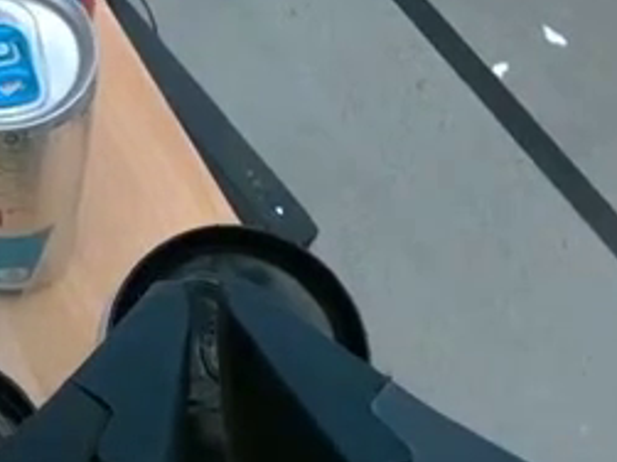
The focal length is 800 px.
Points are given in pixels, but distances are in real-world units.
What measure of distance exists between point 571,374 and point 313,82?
0.702 meters

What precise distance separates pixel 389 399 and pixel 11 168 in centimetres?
16.4

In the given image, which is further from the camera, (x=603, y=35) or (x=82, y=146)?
(x=603, y=35)

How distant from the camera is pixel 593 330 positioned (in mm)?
1578

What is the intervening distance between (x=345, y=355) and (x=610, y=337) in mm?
1592

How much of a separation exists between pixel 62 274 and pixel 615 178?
1.591m

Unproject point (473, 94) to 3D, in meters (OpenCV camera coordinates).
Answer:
(0.324, -0.282, 1.729)

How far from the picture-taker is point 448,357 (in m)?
1.469

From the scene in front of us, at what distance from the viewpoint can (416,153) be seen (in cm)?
162.7

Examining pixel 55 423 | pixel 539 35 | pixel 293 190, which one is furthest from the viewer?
pixel 539 35

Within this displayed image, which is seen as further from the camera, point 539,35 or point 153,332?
point 539,35

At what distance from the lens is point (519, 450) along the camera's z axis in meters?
1.437

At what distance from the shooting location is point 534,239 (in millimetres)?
1623

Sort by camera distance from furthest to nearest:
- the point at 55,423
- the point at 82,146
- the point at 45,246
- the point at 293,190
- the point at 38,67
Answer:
1. the point at 293,190
2. the point at 45,246
3. the point at 82,146
4. the point at 38,67
5. the point at 55,423

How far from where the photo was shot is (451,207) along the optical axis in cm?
159.8

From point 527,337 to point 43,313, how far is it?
1322 mm

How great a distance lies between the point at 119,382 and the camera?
0.074 metres

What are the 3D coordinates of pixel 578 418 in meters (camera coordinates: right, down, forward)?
(0.438, 0.312, 1.496)

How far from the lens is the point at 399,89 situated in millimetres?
1683

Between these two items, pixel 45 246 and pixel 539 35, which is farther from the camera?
pixel 539 35

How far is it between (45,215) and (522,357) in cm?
136.0

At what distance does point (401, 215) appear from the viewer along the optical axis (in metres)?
1.562

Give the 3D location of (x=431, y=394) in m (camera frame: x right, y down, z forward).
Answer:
(0.193, 0.270, 1.431)
